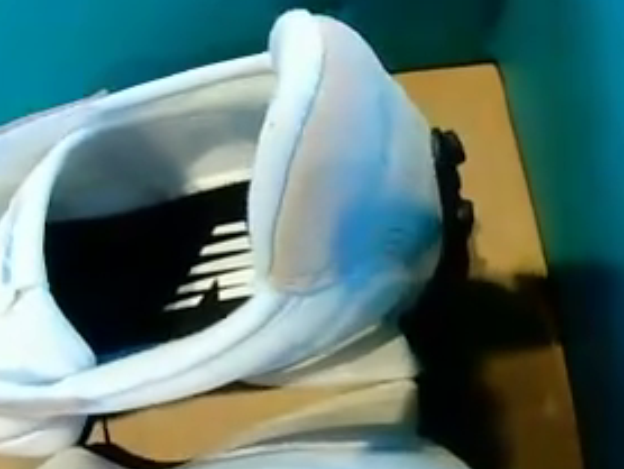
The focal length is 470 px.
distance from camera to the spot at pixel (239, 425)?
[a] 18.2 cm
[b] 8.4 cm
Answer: [a] 18.2 cm
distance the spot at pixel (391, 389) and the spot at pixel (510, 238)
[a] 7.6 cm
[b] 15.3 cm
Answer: [a] 7.6 cm
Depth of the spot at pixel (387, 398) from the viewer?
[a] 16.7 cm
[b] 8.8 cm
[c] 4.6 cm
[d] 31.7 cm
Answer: [a] 16.7 cm
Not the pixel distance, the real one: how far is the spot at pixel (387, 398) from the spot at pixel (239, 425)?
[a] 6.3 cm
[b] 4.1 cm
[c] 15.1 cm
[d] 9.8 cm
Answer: [a] 6.3 cm
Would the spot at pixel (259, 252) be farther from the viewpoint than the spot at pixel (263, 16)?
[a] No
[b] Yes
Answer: [a] No
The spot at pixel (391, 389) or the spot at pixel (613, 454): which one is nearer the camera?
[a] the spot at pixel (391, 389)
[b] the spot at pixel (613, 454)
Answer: [b] the spot at pixel (613, 454)
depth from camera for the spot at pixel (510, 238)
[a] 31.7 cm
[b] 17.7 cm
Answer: [b] 17.7 cm
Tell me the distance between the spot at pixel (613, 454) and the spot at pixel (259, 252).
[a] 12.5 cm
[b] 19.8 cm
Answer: [a] 12.5 cm
